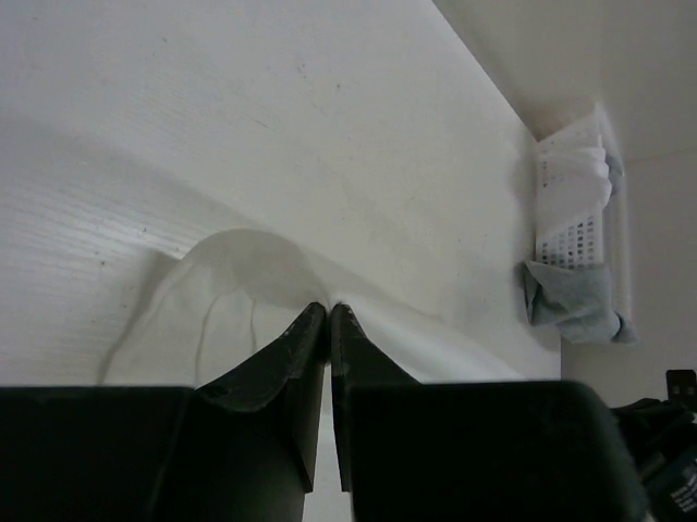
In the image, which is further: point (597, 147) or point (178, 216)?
point (597, 147)

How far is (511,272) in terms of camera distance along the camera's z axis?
2.027 ft

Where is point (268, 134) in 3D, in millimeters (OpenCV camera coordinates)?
(-51, -94, 300)

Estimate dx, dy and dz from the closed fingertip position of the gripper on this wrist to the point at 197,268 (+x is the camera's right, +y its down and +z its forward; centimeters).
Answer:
(-8.1, -1.6, 10.4)

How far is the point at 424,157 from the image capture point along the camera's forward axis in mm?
456

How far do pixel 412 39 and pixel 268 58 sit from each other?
219mm

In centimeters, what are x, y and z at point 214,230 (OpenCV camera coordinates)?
(-7.9, -2.3, 26.4)

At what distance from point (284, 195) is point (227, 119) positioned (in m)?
0.064

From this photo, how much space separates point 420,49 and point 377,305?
0.294m

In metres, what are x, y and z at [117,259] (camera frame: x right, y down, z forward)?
(-0.117, -0.004, 0.221)

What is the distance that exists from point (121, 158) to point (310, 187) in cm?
14.0

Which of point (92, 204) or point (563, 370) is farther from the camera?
point (563, 370)

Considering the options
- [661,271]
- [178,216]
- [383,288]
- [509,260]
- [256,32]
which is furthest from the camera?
[661,271]

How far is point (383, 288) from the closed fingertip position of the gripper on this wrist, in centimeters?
24.2

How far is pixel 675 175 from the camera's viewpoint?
0.771 m

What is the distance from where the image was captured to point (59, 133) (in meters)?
0.204

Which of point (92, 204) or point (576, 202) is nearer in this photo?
point (92, 204)

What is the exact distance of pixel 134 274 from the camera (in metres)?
0.226

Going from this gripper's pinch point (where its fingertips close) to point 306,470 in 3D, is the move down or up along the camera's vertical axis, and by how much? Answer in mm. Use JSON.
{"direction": "down", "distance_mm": 35}

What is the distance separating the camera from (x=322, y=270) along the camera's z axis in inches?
13.07

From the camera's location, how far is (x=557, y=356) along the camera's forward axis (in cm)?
75.3

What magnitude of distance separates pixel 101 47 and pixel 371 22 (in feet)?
0.869

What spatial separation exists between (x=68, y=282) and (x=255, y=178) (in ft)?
0.432

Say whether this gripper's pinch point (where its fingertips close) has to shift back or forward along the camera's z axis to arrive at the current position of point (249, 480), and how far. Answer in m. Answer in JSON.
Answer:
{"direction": "back", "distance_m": 0.091}

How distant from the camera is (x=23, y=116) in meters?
0.194

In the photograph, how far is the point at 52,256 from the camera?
19.9cm

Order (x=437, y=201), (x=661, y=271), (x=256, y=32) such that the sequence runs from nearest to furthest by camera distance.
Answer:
(x=256, y=32), (x=437, y=201), (x=661, y=271)
